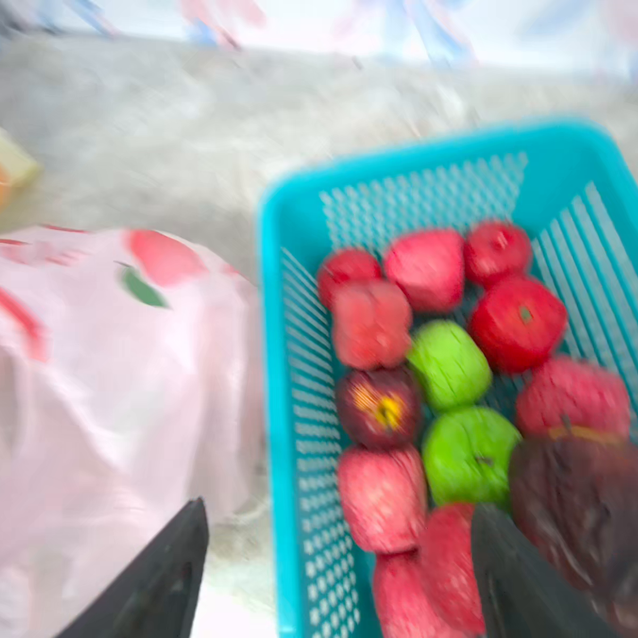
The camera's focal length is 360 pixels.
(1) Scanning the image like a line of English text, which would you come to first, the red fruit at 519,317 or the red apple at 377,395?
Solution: the red apple
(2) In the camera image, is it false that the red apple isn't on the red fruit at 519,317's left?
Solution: yes
